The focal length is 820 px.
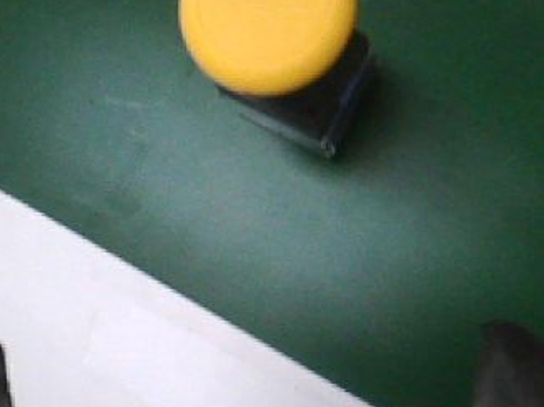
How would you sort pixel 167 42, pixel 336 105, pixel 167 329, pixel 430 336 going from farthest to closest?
pixel 167 329
pixel 167 42
pixel 430 336
pixel 336 105

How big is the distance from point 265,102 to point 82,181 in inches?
3.24

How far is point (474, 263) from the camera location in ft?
0.759

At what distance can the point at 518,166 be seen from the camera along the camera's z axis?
233 millimetres

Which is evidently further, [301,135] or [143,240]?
[143,240]

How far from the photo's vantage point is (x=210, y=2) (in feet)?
0.509

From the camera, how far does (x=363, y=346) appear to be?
0.233m

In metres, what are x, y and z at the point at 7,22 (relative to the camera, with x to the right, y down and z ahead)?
(-0.086, -0.059, 0.262)

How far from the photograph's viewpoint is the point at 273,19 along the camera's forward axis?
153 mm

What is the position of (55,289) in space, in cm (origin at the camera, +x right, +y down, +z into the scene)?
(-8.5, 3.4, 32.0)

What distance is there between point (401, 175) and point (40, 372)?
0.166 m

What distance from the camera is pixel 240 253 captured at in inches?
9.49

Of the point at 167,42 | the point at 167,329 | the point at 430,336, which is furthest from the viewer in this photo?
the point at 167,329

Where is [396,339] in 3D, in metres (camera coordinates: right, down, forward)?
(0.035, 0.038, 0.232)

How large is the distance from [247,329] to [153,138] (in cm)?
6.5

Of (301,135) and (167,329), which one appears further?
(167,329)

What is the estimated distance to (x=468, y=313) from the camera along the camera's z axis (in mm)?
230

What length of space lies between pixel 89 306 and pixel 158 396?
0.044 m

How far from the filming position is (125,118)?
25.2 cm

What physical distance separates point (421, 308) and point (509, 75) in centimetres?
7.1

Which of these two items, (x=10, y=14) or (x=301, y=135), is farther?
(x=10, y=14)

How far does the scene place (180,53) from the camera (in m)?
0.252

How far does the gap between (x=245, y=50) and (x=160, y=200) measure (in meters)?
0.102
